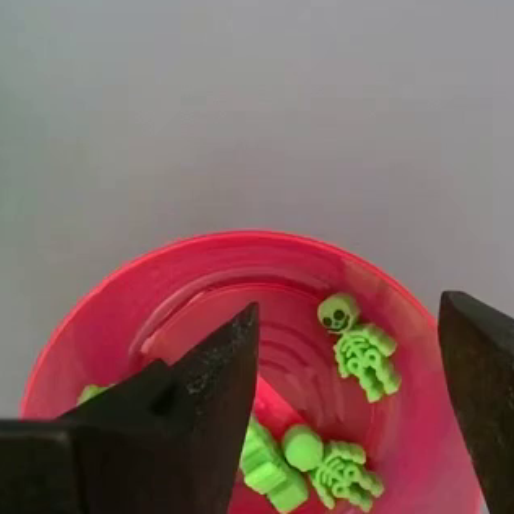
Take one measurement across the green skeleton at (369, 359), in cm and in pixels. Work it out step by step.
Actual span ~ 3.4 cm
Edge pixels: (319, 307), (398, 389)
Apparent span = sqrt((398 - 319)**2 + (389 - 307)**2) = 114 px
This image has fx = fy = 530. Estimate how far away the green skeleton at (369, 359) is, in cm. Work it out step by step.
Depth = focal length * actual span / apparent span = 530 * 3.4 / 114 = 15.8 cm
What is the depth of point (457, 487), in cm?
14.0
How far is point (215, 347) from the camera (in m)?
0.08
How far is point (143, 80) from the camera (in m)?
0.17
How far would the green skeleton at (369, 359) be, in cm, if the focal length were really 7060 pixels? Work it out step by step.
Depth = focal length * actual span / apparent span = 7060 * 3.4 / 114 = 210.6 cm
